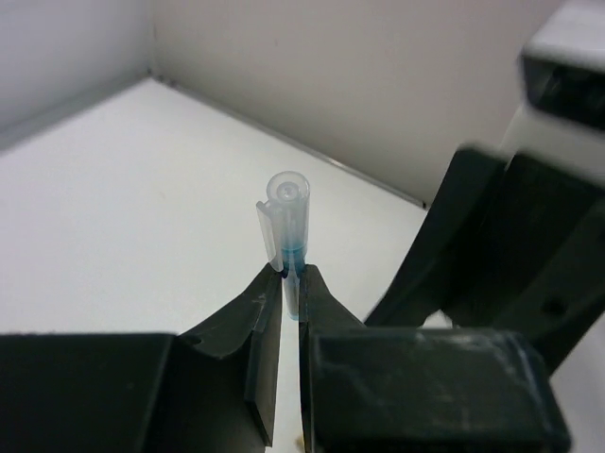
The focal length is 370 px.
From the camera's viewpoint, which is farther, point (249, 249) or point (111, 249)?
point (249, 249)

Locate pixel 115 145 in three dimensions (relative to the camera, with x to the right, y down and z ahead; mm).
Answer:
(-309, -140, 600)

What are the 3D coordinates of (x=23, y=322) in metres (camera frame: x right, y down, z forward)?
(-0.292, 0.095, 0.379)

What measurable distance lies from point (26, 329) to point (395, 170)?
710 millimetres

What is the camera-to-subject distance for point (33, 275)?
41.5 centimetres

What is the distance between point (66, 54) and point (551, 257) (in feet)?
2.578

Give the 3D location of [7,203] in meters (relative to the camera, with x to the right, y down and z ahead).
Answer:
(-0.381, -0.036, 0.466)

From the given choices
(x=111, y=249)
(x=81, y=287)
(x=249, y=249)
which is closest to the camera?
(x=81, y=287)

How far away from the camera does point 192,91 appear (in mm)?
862

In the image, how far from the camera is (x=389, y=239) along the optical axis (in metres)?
0.646

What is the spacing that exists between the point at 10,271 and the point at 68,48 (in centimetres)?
44.1

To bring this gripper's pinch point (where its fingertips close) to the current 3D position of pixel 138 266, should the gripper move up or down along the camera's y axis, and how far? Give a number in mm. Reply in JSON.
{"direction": "down", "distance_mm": 28}

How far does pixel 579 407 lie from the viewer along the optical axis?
51.6 cm

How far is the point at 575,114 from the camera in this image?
0.487 feet

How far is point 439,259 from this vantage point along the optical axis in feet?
0.549

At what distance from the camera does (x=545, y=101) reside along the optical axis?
0.153m

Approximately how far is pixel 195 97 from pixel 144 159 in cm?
24.1

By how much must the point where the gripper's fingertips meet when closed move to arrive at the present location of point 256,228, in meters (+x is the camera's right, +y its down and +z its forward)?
(-0.068, -0.020, 0.417)

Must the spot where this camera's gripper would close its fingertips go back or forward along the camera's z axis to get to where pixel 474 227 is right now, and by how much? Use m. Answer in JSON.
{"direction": "forward", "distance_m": 0.026}

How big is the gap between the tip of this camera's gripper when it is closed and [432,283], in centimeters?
7.3

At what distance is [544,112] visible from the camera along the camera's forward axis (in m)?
0.158

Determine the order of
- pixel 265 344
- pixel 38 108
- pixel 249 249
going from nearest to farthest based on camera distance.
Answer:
pixel 265 344 → pixel 249 249 → pixel 38 108

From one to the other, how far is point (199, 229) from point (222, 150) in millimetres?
204

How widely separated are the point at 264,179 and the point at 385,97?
303 mm

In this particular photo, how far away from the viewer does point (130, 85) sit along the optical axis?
76.0 centimetres

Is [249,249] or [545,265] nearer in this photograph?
[545,265]
